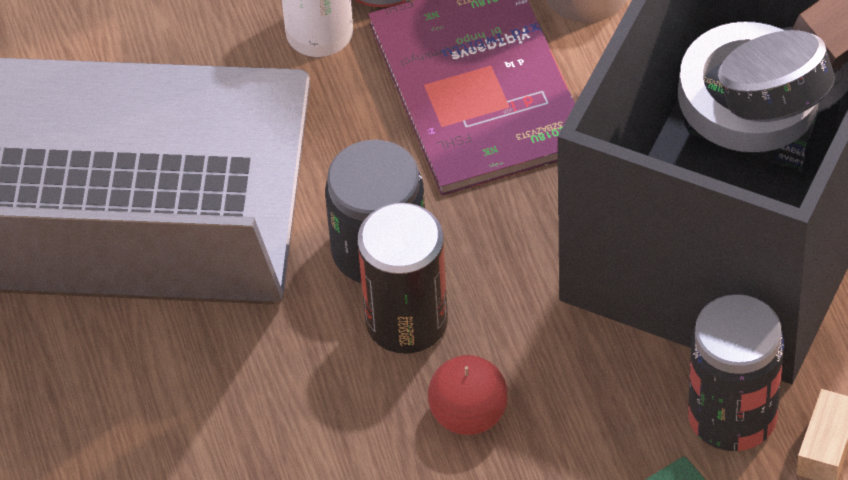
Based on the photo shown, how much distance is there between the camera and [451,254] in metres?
2.763

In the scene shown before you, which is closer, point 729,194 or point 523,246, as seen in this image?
point 729,194

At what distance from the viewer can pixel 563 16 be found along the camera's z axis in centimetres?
289.8

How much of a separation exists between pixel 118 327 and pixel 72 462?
0.424ft

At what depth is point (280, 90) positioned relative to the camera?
9.354 feet

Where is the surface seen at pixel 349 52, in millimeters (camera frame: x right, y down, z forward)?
(-63, -159, 2887)

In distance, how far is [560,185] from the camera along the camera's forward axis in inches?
102.47

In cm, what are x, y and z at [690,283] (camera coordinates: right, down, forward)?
(20.6, 3.4, 262.9)

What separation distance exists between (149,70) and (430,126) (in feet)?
0.807

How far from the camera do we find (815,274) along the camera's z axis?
2.606 meters

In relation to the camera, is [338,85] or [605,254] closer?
[605,254]

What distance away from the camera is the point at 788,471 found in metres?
2.633

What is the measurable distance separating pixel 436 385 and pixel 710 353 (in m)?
0.223

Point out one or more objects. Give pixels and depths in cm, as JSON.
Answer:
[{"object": "laptop", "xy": [148, 166], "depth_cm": 281.0}, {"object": "book", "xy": [475, 86], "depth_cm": 284.3}]

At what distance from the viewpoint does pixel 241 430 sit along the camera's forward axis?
267.4cm

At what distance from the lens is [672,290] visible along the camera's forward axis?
104.27 inches

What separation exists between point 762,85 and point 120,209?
1.810 feet

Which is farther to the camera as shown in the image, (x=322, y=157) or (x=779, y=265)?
(x=322, y=157)
